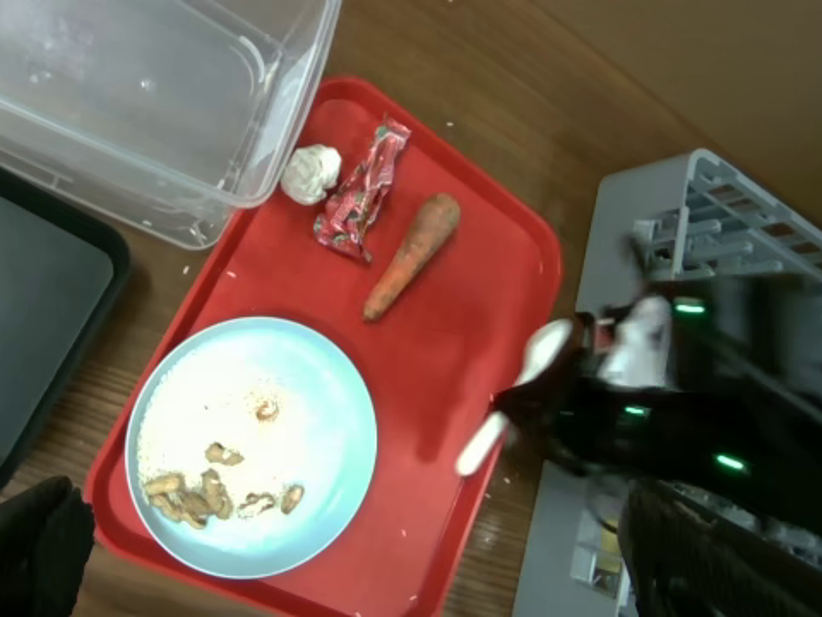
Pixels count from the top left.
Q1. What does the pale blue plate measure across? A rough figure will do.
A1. 183 mm

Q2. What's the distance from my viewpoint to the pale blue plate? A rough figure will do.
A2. 393 mm

